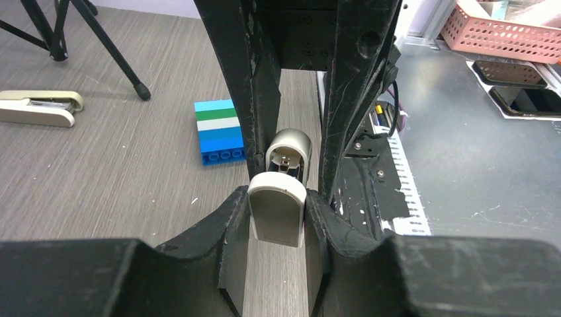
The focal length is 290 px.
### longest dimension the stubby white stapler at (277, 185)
The real-world length of the stubby white stapler at (277, 185) comes to approximately 59 mm.

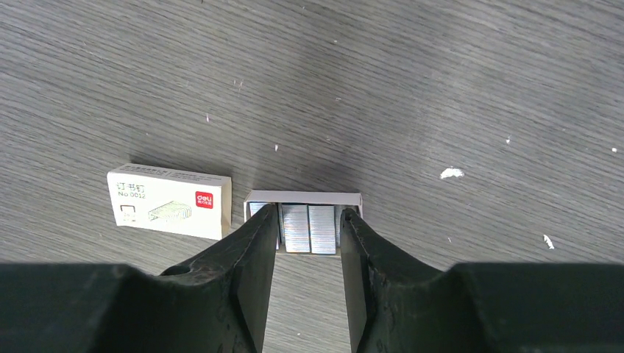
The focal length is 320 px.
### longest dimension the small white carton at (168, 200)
The real-world length of the small white carton at (168, 200) comes to approximately 57 mm.

